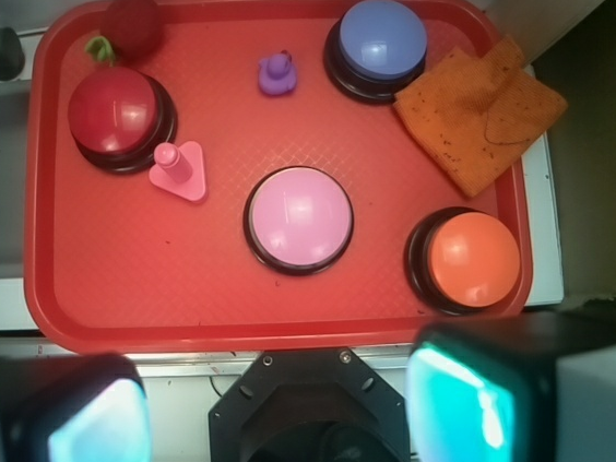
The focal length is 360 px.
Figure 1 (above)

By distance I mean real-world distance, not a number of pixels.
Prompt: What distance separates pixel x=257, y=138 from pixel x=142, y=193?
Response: 105 millimeters.

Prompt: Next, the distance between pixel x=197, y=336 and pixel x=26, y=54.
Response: 307 millimeters.

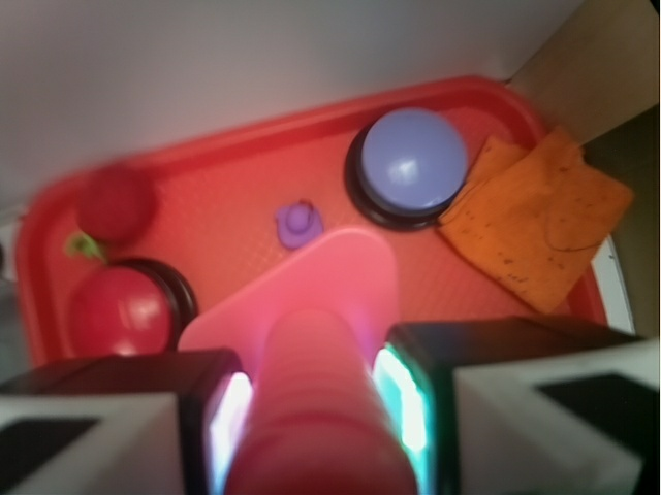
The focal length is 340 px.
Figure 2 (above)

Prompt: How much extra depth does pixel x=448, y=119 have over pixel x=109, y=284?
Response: 51 millimeters.

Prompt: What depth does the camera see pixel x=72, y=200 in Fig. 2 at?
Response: 250 millimeters.

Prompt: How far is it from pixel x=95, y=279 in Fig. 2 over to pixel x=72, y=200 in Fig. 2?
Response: 78 millimeters.

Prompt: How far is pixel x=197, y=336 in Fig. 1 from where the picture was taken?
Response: 267 millimeters.

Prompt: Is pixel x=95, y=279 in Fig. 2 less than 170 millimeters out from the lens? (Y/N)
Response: N.

